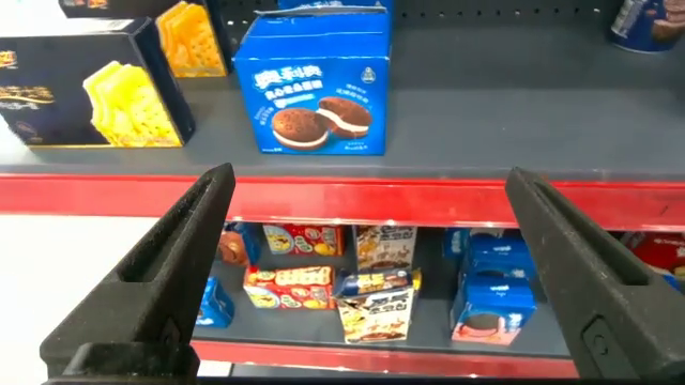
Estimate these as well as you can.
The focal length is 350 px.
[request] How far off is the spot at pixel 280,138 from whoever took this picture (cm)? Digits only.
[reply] 26.1
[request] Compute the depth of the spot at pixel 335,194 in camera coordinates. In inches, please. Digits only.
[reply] 10.1
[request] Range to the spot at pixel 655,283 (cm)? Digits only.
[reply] 7.6
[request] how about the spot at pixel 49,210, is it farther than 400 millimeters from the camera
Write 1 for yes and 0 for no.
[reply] 0
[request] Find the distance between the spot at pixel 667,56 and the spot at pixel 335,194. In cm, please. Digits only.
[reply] 40.9
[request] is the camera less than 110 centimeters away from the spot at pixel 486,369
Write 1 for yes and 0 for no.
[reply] 1
